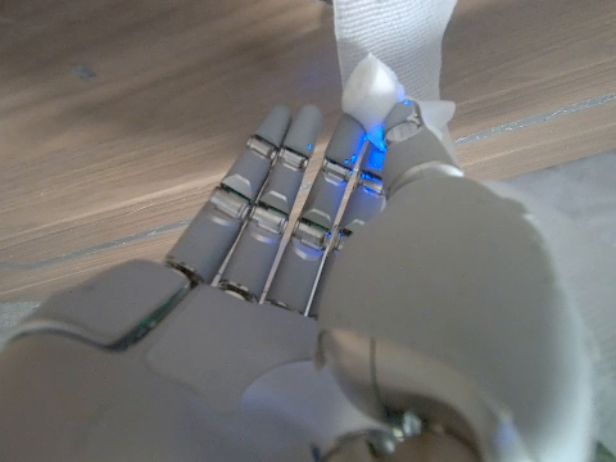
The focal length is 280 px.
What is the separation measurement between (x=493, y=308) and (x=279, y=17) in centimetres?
12.0

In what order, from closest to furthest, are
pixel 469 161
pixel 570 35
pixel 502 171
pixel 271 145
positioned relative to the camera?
pixel 271 145, pixel 570 35, pixel 469 161, pixel 502 171

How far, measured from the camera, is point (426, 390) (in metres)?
0.046

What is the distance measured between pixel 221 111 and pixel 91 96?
0.059 metres

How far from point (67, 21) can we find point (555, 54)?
0.263m

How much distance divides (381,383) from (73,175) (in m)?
0.215

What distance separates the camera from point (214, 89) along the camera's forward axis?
0.142 metres

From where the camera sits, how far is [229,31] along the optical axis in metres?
0.115

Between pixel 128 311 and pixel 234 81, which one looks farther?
pixel 234 81

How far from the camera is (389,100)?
0.387 feet

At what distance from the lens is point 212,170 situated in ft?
0.724

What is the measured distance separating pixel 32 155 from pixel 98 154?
3.0cm

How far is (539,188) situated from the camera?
0.533 metres

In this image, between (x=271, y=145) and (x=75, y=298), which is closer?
(x=75, y=298)

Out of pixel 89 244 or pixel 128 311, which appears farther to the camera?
pixel 89 244

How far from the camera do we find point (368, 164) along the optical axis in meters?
0.128

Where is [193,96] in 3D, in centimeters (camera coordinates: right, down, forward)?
(-5.8, -6.2, 14.3)

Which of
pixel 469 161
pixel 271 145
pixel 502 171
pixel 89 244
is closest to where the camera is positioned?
pixel 271 145

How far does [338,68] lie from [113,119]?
117mm

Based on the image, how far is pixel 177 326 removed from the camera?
6.1 centimetres

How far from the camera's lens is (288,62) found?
0.138 m

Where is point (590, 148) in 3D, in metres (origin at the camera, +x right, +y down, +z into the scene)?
(0.449, -0.121, 0.475)

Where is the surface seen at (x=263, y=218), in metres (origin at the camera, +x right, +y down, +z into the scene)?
(-0.017, -0.004, 0.107)
